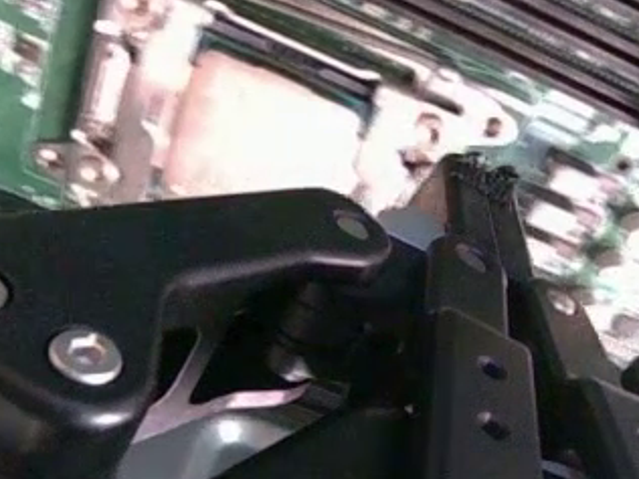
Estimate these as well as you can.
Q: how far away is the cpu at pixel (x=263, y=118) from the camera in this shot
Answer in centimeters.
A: Estimated at 18.2 cm.
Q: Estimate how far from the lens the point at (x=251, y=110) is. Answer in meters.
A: 0.182 m or so.
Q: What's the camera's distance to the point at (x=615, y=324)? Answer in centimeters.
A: Somewhere near 20.6 cm.
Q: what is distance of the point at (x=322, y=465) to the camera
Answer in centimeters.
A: It's roughly 7.7 cm from the lens.
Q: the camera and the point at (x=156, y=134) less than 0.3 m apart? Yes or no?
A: Yes
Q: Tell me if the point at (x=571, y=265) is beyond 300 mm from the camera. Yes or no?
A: No
